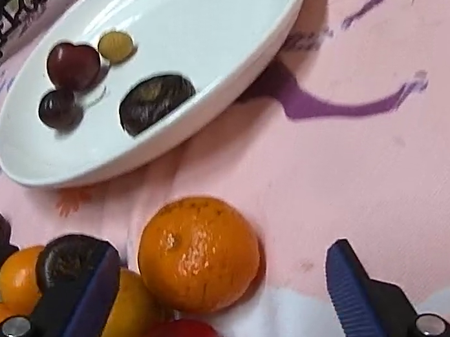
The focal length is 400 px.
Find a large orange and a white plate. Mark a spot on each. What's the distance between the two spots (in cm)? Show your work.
Large orange: at (199, 248), depth ≈ 13.1 cm
White plate: at (210, 3), depth ≈ 27.6 cm
Gap in the image plane ≈ 13.8 cm
Depth gap = 27.6 - 13.1 = 14.5 cm
Straight-line distance = √(gap in the image plane² + depth gap²) = √(13.8² + 14.5²) = 20.0 cm
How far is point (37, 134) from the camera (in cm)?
27.5
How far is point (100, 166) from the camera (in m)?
0.171
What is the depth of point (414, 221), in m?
0.127
